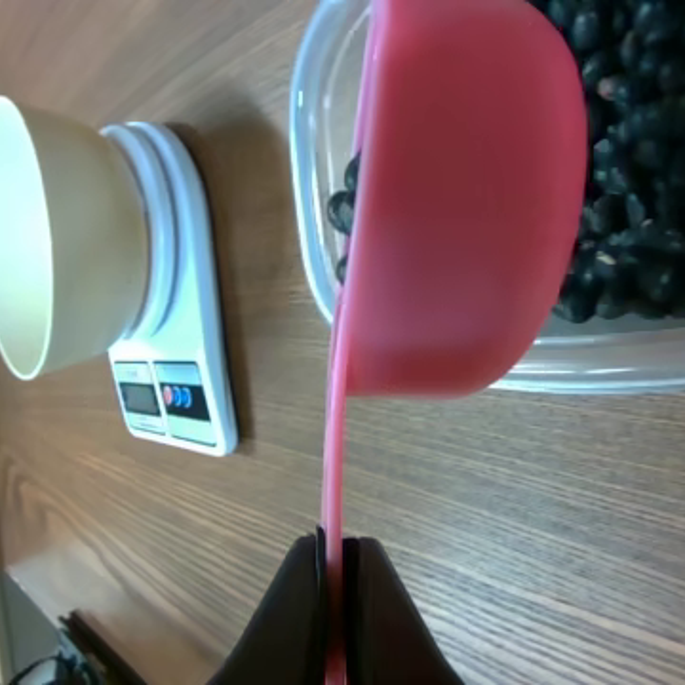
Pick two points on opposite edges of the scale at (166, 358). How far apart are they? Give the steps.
Actual size ~ 21.3 cm
Opposite edges: (138, 123), (179, 446)
Apparent size = sqrt((179 - 138)**2 + (446 - 123)**2) = 326 px
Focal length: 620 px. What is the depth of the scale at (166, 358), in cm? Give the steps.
Distance from the camera = focal length * actual size / apparent size = 620 * 21.3 / 326 = 40.5 cm
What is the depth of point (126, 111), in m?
0.463
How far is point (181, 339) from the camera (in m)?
0.388
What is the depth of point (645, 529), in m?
0.203
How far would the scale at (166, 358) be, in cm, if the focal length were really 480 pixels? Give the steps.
Distance from the camera = focal length * actual size / apparent size = 480 * 21.3 / 326 = 31.4 cm
